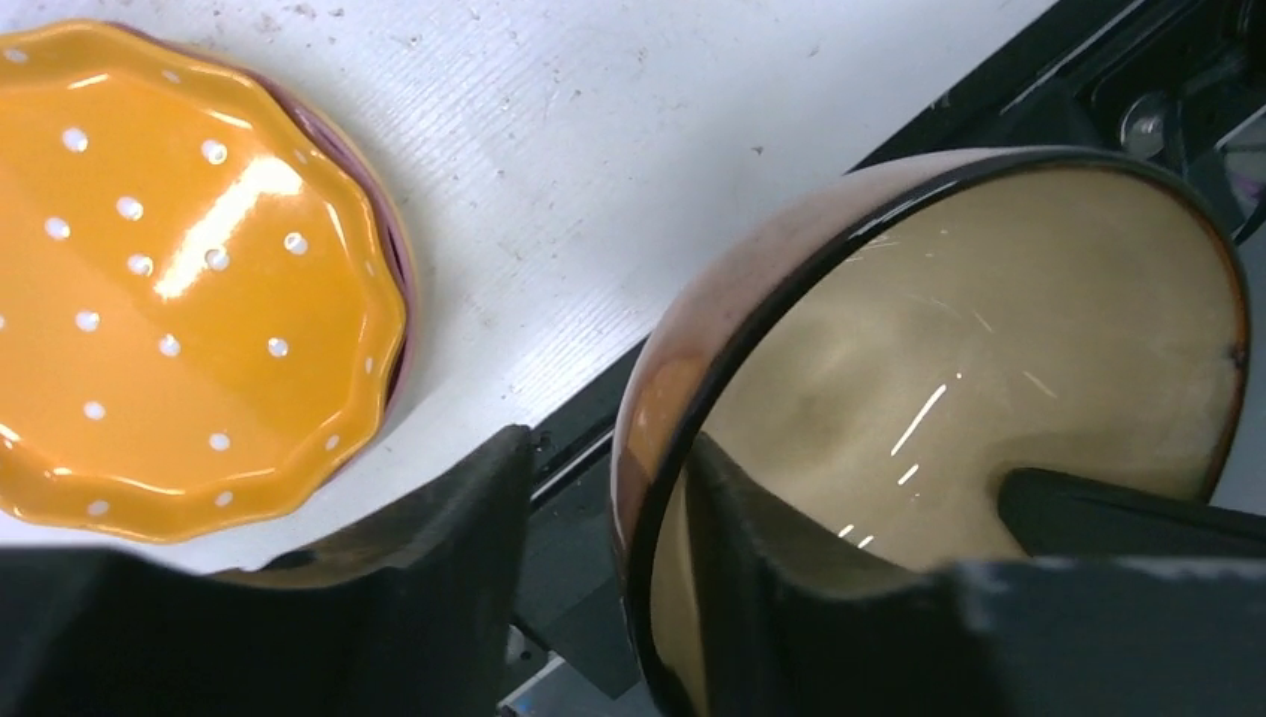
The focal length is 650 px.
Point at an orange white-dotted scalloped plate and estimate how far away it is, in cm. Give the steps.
Location: (203, 302)
Edge pixels: (203, 60), (203, 532)
Size in pixels = 532 - 60 = 472 px
Real size ≈ 18.7 cm
Depth = focal length · real size / size in pixels = 650 · 18.7 / 472 = 25.8 cm
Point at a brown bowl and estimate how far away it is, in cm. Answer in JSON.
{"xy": [974, 321], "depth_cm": 15.1}
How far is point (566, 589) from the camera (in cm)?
37.5
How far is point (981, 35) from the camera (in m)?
0.309
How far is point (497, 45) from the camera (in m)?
0.285
